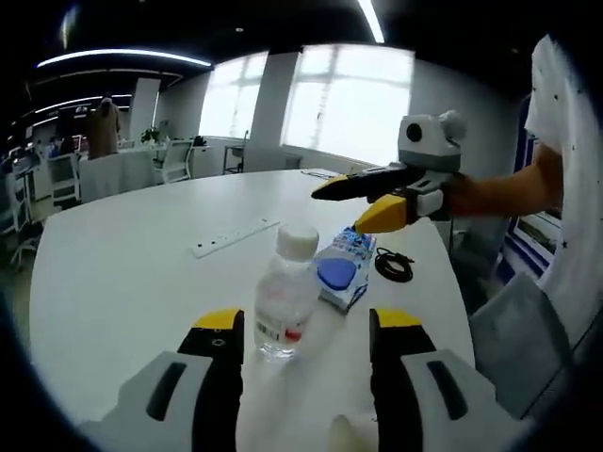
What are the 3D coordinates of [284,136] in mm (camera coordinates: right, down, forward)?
(-360, -1361, 2865)

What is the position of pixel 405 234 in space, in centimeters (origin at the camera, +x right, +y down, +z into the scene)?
(39.3, 4.2, 72.4)

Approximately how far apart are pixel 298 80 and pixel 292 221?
2.904 meters

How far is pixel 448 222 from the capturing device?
76.38 inches

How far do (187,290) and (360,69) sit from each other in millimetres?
2998

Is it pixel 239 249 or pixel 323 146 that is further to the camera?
pixel 323 146

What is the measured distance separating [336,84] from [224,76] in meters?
2.604

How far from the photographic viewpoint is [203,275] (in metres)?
0.318

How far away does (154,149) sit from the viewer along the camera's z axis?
2.149m

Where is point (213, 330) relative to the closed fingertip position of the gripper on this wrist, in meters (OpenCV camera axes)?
(-0.041, -0.001, -0.050)

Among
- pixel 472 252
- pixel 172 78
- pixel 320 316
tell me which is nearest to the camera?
pixel 320 316

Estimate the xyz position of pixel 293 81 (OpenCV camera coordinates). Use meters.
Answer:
(-0.213, -2.208, 2.504)

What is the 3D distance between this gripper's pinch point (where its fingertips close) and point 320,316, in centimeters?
19.4

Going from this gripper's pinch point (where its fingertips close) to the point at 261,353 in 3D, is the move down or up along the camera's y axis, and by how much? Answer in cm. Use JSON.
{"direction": "down", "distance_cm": 11.2}

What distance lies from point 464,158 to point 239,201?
7.996 feet

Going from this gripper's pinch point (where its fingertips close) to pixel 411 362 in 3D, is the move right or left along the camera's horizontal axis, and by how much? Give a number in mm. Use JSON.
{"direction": "right", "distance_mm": 40}

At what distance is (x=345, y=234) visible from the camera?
0.585 m

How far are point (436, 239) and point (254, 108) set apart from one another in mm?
3336

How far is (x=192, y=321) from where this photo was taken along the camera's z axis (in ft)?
0.730

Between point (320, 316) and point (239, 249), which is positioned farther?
point (239, 249)

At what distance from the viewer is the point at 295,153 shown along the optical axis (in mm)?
2827

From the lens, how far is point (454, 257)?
4.749 ft

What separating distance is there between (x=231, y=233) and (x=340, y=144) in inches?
94.66

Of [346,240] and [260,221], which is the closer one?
[346,240]

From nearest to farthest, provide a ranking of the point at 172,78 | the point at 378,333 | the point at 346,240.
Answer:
the point at 378,333
the point at 346,240
the point at 172,78

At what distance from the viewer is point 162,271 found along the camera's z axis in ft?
0.950

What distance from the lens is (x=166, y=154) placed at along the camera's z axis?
178.2 cm
